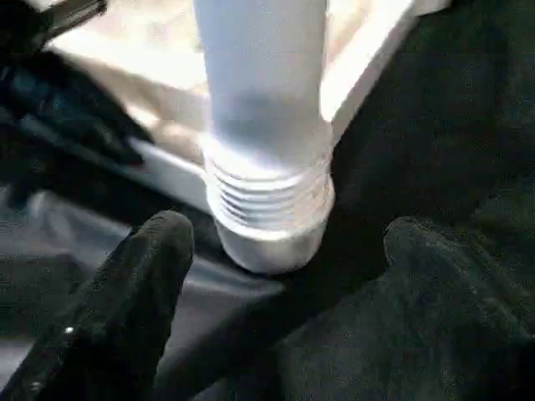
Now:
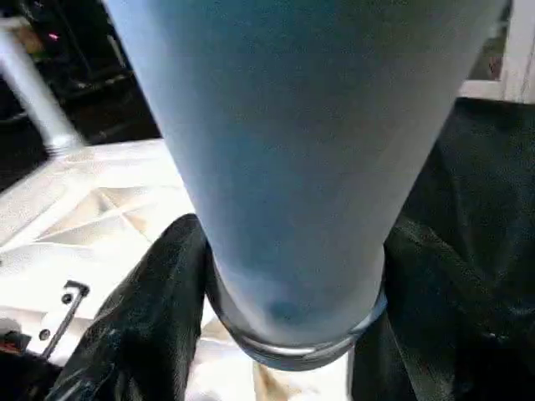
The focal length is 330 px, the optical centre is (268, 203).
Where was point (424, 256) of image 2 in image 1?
on the gripper
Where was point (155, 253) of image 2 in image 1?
on the gripper
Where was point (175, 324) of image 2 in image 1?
on the gripper
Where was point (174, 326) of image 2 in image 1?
on the gripper
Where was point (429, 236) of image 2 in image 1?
on the gripper
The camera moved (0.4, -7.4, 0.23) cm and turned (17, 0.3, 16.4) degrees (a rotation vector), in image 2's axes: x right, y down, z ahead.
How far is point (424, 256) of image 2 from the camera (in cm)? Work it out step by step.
Match in image 1: it moves with the camera, so can't triangulate
Depth by eye ≈ 7.7 cm
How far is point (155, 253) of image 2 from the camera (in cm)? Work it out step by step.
Match in image 1: it moves with the camera, so can't triangulate
Depth by eye ≈ 8.0 cm
